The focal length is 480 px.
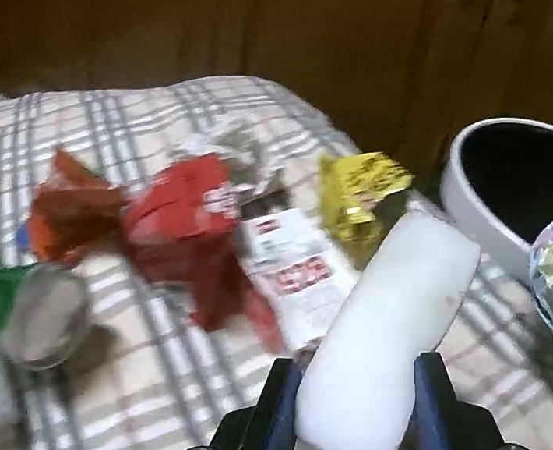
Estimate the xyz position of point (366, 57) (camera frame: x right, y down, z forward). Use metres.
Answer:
(0.136, -0.268, 0.722)

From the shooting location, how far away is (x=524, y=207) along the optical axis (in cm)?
41.4

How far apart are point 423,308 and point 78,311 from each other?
14.9 centimetres

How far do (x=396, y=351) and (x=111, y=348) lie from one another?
15.5 centimetres

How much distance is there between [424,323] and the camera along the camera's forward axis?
0.117m

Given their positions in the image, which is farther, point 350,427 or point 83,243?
point 83,243

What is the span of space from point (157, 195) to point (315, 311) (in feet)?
0.301

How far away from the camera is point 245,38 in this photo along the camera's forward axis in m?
0.816

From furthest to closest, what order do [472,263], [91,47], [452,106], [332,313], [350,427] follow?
[91,47], [452,106], [332,313], [472,263], [350,427]

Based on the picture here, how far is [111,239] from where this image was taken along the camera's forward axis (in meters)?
0.268

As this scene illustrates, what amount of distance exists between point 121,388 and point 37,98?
0.429 m

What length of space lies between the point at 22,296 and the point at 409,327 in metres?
0.141

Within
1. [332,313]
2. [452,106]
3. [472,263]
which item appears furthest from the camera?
[452,106]

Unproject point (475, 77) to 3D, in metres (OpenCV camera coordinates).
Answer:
(0.290, -0.224, 0.649)

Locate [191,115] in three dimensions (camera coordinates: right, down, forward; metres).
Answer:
(-0.067, -0.084, 0.361)

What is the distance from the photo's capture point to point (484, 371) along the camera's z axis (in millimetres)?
213

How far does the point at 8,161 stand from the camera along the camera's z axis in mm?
316

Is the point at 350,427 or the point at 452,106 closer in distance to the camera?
the point at 350,427

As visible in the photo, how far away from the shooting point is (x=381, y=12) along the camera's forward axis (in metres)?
0.666

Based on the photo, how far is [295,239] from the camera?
0.239 m

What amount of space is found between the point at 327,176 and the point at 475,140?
6.34 inches

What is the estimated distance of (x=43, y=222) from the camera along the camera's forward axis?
0.242 metres

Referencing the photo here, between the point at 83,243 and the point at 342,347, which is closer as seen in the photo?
the point at 342,347
